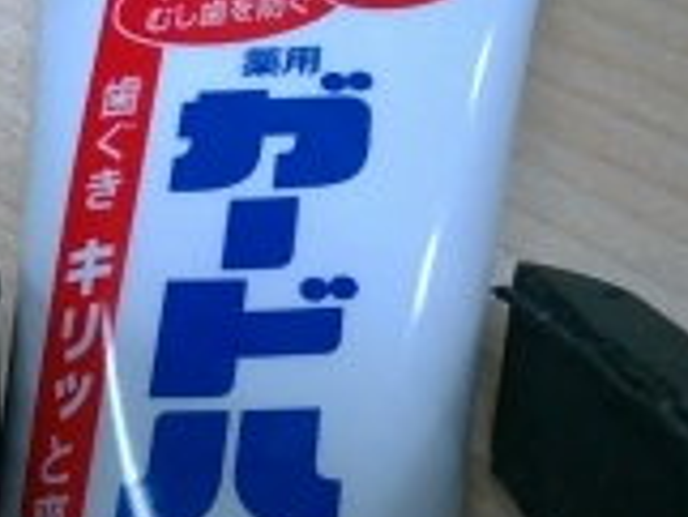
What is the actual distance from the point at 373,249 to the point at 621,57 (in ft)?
0.162

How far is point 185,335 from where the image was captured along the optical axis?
0.285 feet

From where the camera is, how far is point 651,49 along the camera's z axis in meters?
0.124

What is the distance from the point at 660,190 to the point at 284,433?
0.200ft

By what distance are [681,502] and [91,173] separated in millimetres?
60

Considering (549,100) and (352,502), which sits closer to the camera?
(352,502)

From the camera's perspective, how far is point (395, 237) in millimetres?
94

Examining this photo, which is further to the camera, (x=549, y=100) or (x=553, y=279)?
(x=549, y=100)

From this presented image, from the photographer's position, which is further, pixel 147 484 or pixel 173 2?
pixel 173 2

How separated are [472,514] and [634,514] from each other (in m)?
0.037

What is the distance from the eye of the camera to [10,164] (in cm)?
11.4

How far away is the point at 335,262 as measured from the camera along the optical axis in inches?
3.61

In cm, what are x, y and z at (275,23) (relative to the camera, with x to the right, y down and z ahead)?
(-0.8, -2.5, 10.1)

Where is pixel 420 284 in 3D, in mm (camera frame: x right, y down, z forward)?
(7, 3, 94)

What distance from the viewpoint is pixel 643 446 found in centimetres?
7.6

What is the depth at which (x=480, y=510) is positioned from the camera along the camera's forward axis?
11.2 cm

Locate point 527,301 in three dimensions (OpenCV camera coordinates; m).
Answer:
(0.016, 0.004, 0.091)

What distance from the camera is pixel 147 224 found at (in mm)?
91

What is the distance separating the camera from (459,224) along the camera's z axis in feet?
0.321

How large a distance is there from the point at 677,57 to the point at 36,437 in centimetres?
9.0

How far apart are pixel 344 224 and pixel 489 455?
1.22 inches
